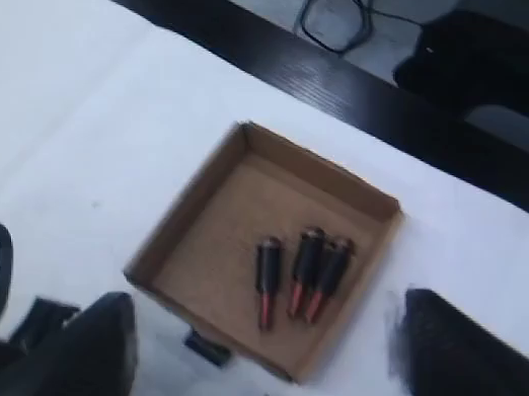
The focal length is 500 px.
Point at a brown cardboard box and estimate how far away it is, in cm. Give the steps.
Pixel: (199, 234)
Edges: (212, 338), (322, 157)
Size in pixels = √((322 − 212)² + (338 − 157)²) = 212 px
True size ≈ 15.8 cm
Depth = focal length × true size ÷ size in pixels = 500 × 15.8 ÷ 212 = 37.3 cm
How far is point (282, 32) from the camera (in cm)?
48.3
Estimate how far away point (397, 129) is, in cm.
44.5
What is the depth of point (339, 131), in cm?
44.3
